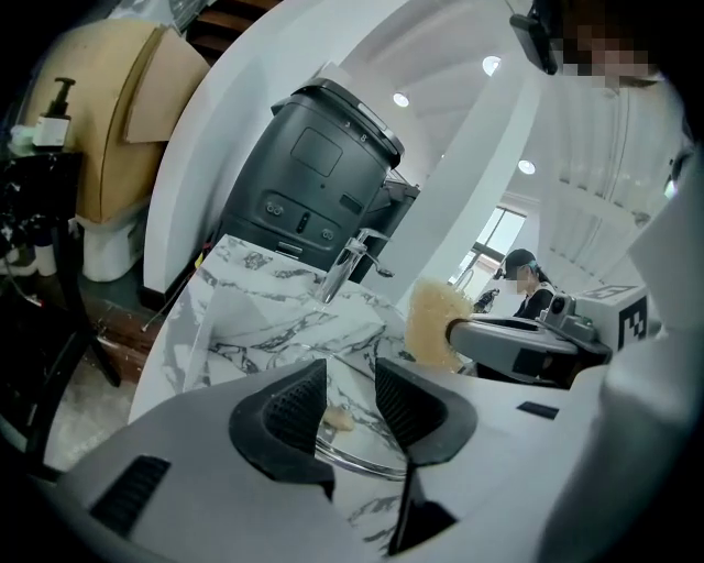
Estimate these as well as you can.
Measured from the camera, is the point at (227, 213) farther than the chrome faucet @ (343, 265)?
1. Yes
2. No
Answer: 1
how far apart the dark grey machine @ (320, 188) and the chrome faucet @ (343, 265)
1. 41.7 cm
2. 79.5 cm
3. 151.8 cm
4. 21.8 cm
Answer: 1
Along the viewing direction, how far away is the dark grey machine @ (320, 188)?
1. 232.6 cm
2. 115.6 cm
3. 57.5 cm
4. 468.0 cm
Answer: 3
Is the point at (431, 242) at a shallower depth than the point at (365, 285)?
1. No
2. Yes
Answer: 2
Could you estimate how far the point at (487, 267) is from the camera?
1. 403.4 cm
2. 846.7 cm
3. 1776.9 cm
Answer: 1
